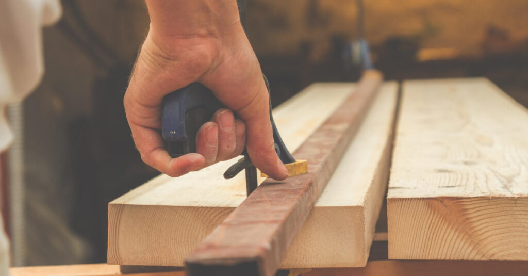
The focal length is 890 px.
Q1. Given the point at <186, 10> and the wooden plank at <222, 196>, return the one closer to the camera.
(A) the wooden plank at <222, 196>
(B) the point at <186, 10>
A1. B

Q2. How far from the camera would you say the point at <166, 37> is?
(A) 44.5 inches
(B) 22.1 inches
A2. B

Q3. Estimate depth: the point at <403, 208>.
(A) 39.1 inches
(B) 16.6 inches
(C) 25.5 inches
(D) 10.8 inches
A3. C

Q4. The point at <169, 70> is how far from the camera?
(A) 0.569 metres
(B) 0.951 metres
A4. A

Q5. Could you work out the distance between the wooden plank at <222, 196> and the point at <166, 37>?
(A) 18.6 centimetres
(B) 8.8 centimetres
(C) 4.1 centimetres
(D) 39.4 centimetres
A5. A

